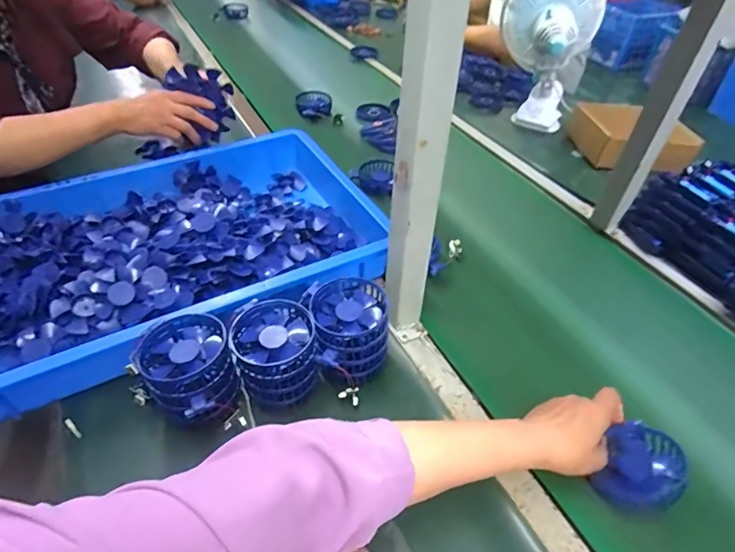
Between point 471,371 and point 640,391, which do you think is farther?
point 471,371

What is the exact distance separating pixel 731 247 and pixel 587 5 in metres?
0.583

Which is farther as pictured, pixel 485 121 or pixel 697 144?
pixel 485 121

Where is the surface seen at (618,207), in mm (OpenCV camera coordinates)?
(408, -112, 750)

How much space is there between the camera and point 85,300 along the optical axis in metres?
0.570

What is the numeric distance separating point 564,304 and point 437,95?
1.408 feet

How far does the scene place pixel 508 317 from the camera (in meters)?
0.732

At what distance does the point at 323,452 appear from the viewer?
31.5cm

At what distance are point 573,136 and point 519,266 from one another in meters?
0.422

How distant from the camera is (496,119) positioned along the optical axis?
114.1cm

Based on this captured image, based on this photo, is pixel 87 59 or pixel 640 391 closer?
pixel 640 391

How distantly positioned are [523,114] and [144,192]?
32.01 inches

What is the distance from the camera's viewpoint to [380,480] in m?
0.333

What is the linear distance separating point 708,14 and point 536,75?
48.5cm

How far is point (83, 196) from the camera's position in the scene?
27.76 inches

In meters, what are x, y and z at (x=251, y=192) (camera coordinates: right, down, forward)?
(-0.203, -0.146, 0.808)

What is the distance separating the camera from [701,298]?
26.69 inches

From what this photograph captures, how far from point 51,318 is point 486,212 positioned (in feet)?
1.973

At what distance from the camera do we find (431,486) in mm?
391

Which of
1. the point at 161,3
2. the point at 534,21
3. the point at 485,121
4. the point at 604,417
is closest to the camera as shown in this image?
the point at 604,417

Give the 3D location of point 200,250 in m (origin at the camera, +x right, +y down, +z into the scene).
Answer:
(-0.218, -0.033, 0.601)

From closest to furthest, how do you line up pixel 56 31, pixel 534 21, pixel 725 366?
pixel 725 366 < pixel 56 31 < pixel 534 21

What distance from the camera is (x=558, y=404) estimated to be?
0.469 m
